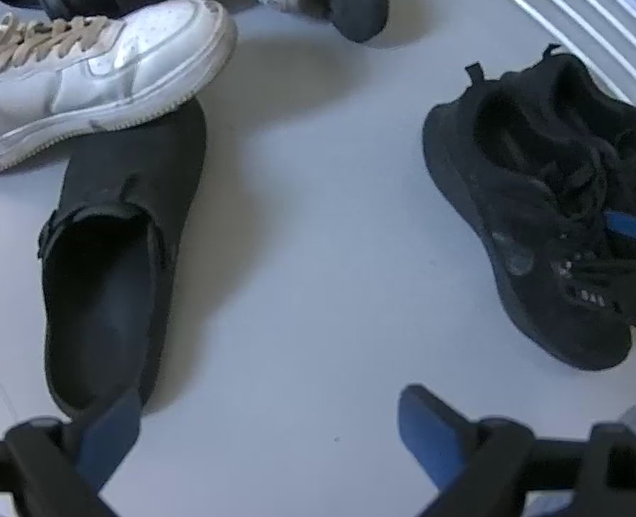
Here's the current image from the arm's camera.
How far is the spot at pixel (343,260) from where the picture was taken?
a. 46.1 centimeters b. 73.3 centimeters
a
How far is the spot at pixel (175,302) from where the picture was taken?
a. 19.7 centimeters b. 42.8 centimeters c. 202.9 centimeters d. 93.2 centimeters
b
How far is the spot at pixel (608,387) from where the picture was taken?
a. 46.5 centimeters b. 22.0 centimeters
a
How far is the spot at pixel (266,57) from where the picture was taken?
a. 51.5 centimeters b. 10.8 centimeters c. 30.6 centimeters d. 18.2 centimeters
a
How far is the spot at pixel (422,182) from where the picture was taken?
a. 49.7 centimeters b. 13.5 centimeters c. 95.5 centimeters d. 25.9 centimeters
a
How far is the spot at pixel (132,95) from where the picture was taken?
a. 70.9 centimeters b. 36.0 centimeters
b
